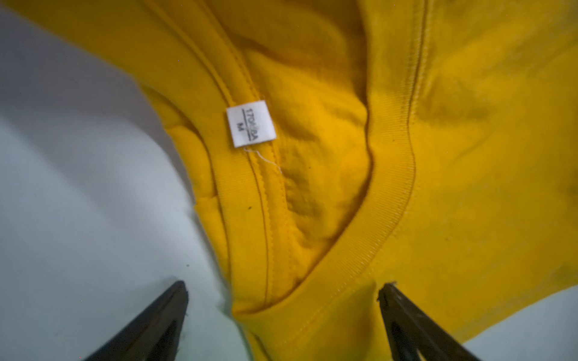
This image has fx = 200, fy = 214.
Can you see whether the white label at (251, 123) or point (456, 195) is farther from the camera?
point (456, 195)
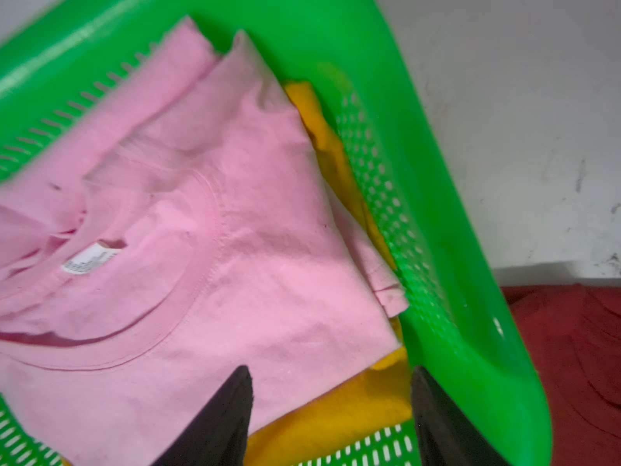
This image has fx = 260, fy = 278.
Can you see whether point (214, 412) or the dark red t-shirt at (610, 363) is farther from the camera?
dark red t-shirt at (610, 363)
